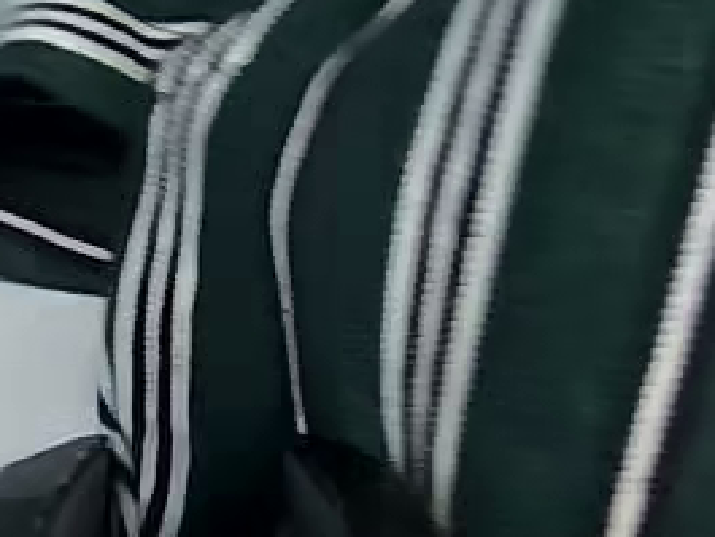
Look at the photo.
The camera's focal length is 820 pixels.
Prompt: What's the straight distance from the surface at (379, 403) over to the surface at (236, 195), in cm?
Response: 3 centimeters

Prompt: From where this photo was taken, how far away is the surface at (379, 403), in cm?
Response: 9 centimeters

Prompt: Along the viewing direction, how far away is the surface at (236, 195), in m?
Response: 0.10 meters

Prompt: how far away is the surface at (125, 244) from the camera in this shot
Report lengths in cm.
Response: 11 centimeters

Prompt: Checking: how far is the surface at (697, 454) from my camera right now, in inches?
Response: 3 inches

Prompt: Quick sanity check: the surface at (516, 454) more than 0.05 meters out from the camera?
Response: yes

